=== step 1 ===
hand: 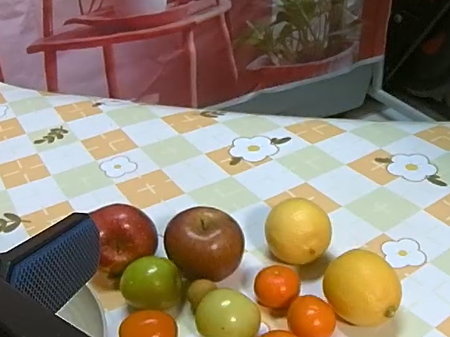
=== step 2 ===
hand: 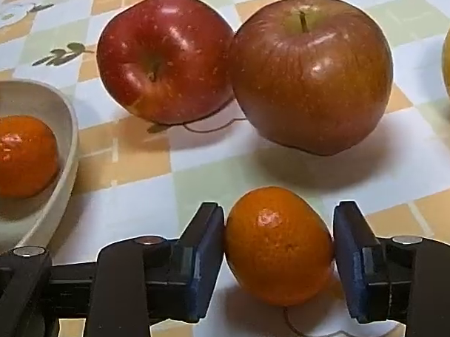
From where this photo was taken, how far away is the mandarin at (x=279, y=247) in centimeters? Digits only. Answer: 14.0
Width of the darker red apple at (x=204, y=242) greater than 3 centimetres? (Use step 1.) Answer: Yes
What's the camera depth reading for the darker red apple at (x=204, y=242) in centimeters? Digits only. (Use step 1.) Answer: 42.3
